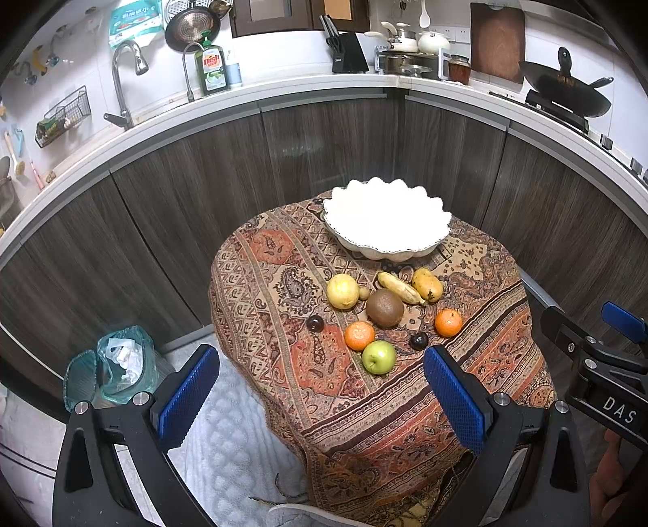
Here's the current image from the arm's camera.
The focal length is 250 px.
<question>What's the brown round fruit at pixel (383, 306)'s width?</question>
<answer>6.2 cm</answer>
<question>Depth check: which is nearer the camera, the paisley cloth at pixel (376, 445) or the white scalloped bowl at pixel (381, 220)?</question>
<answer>the paisley cloth</answer>
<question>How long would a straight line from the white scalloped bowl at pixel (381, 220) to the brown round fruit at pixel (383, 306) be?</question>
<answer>28.2 cm</answer>
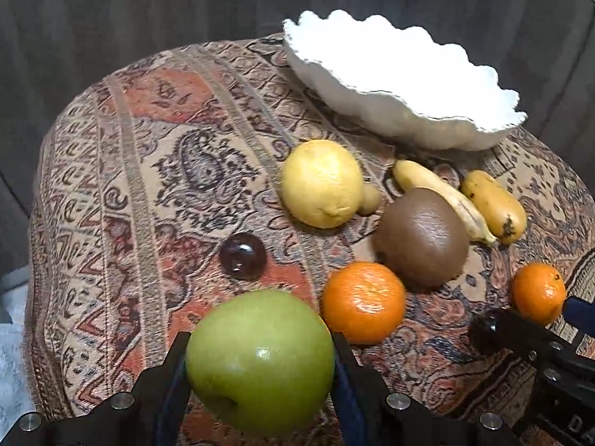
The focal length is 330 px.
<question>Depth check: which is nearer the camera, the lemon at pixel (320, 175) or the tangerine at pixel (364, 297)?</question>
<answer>the tangerine</answer>
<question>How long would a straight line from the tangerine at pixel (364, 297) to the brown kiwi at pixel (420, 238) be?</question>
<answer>5.3 cm</answer>
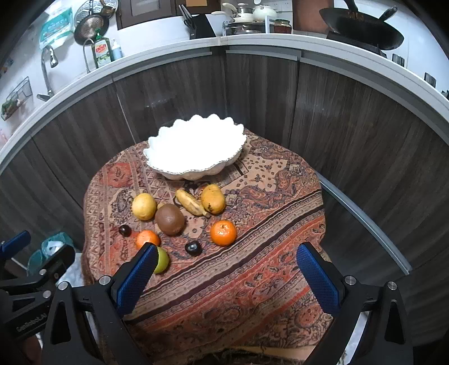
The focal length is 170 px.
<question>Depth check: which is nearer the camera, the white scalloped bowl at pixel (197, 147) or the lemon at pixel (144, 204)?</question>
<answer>the lemon</answer>
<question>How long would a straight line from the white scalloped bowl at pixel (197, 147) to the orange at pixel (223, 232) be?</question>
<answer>31.5 cm</answer>
